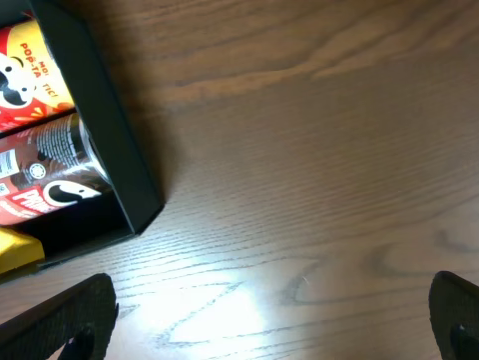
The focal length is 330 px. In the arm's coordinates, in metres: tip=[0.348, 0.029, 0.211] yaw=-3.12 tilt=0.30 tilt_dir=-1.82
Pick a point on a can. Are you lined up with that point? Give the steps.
Can: at (9, 91)
Spot straight below the gripper: (249, 182)
Gap right in the image ≈ -0.167 m
Gap up in the image ≈ 0.076 m
Image right, in the arm's axes = (cos(yaw), sin(yaw)) = (cos(-3.12), sin(-3.12)) = (-1.000, -0.022)
Image up, in the arm's axes = (-sin(yaw), cos(yaw)) = (0.022, -1.000)
Move = gap right · image right + gap up · image up = -0.167 · (-1.000, -0.022) + 0.076 · (0.022, -1.000) = (0.169, -0.072) m
New position = tip + move = (0.348, 0.029) + (0.169, -0.072) = (0.517, -0.043) m
Length of the move = √(0.169² + (-0.072)²) = 0.184 m
Lined up (within 0.02 m)? 0.184 ≥ 0.02, so no
